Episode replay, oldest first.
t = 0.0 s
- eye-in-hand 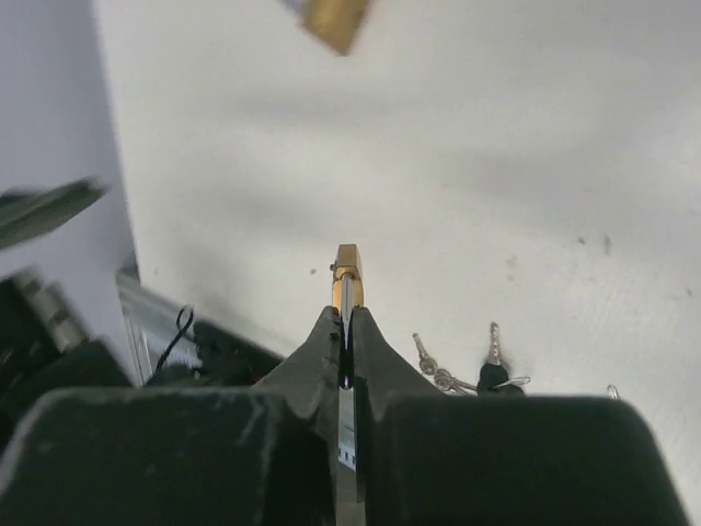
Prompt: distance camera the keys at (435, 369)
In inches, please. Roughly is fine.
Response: 16 inches

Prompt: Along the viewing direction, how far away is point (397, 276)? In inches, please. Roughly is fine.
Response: 16 inches

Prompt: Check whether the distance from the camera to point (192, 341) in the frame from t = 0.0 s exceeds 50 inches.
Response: No

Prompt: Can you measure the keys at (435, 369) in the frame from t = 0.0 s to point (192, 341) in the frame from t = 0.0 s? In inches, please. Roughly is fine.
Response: 16 inches

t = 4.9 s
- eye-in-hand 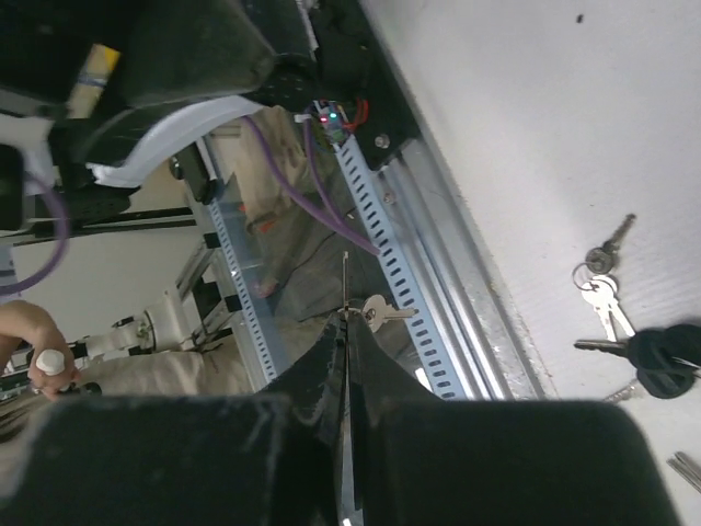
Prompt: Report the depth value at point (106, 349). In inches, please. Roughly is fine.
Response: 36 inches

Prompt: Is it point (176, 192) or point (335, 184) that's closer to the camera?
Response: Point (335, 184)

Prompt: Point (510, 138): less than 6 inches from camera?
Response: No

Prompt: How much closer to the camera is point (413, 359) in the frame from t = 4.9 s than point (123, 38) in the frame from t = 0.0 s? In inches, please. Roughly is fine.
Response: 3 inches

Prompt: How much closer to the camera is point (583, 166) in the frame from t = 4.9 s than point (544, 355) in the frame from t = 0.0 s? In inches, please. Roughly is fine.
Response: 3 inches

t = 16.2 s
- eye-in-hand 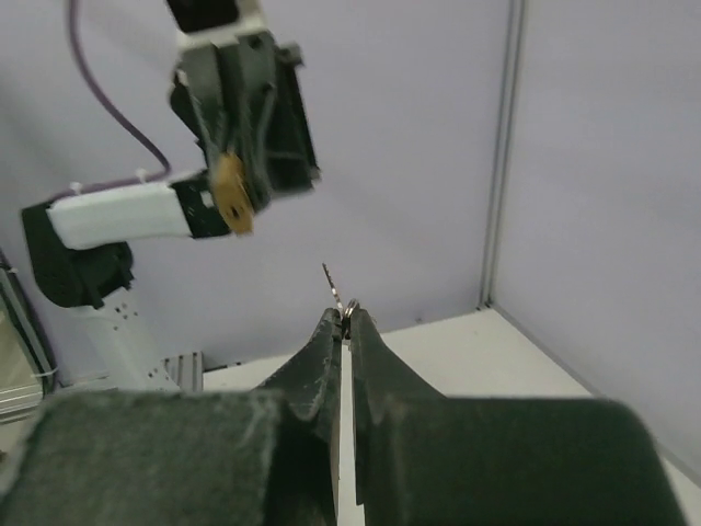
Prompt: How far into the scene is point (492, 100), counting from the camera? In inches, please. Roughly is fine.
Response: 36 inches

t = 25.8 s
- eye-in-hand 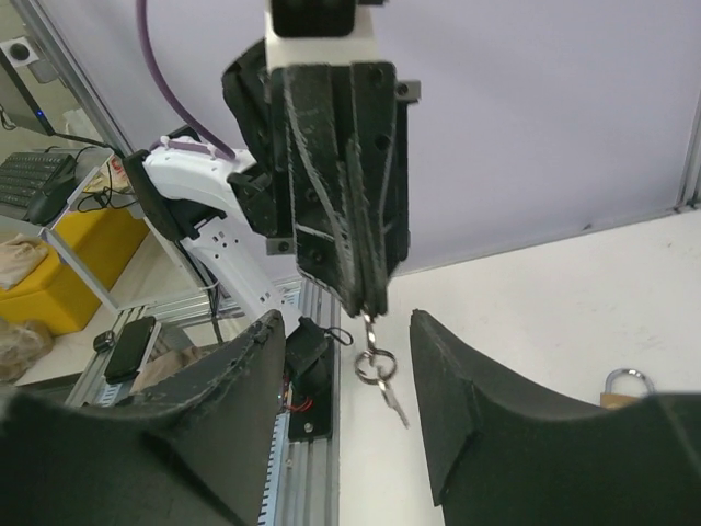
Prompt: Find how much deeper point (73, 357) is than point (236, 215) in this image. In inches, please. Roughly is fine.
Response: 73 inches

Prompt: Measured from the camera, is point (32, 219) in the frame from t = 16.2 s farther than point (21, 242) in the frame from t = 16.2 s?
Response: No

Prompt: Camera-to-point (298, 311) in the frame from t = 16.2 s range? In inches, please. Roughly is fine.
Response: 39 inches

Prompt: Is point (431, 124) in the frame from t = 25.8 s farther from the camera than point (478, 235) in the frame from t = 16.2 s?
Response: No

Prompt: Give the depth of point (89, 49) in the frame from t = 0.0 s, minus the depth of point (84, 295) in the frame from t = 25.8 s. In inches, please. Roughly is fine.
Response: -74 inches

